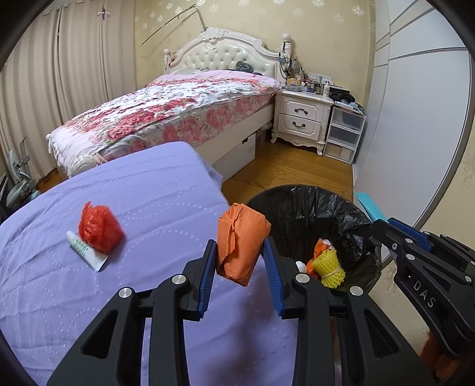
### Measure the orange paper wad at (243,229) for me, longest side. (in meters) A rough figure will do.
0.05 m

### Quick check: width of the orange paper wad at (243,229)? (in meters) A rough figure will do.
0.03 m

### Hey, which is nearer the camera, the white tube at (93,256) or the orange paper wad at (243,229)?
the orange paper wad

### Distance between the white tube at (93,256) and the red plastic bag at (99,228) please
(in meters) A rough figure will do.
0.04 m

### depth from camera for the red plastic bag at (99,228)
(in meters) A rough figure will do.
0.15 m

